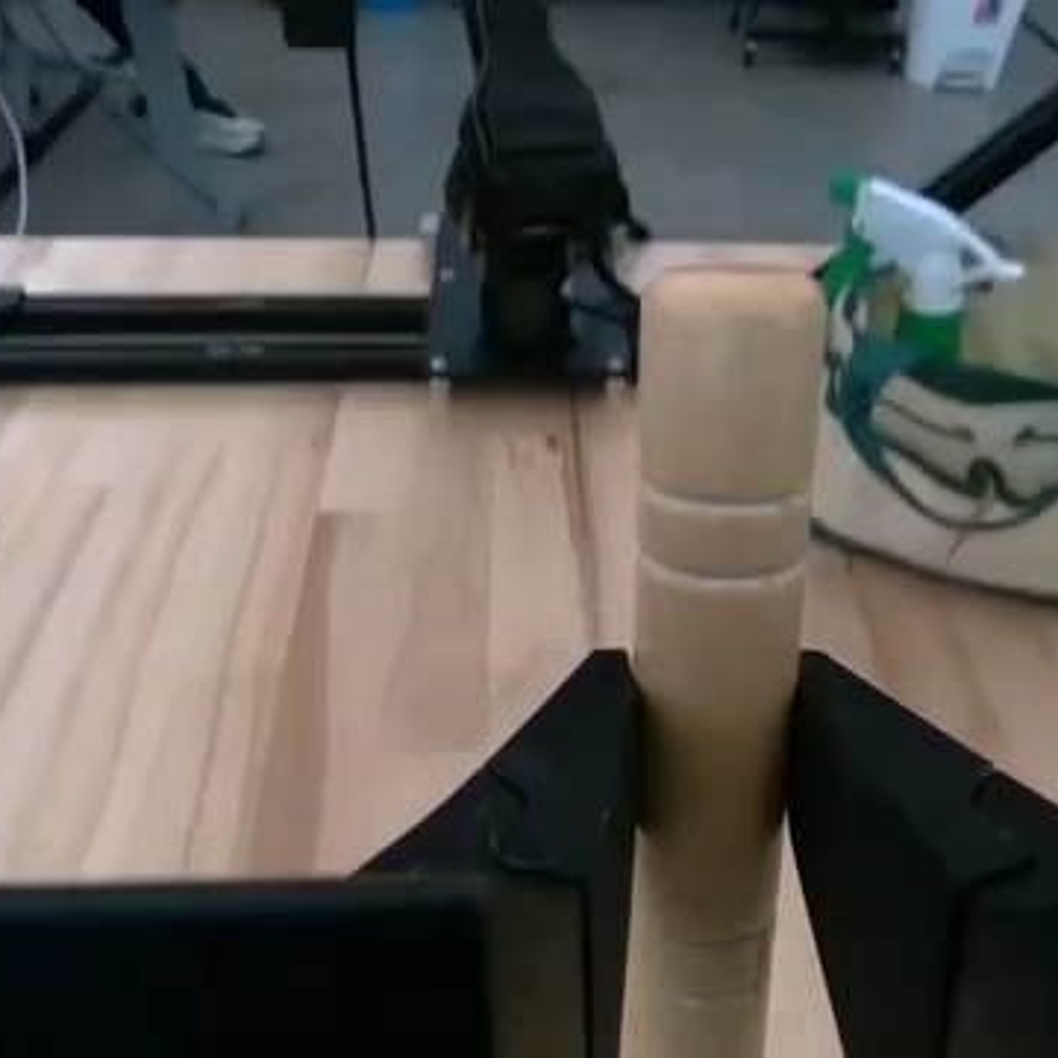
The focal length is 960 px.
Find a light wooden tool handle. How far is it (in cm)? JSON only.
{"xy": [730, 321], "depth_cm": 8.2}
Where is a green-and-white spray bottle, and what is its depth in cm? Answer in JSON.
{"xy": [906, 233], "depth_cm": 42.9}
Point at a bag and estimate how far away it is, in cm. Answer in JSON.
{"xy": [1018, 459], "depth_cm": 40.4}
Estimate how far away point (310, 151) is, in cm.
273.8
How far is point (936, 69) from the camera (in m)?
3.427
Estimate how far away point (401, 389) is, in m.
0.586
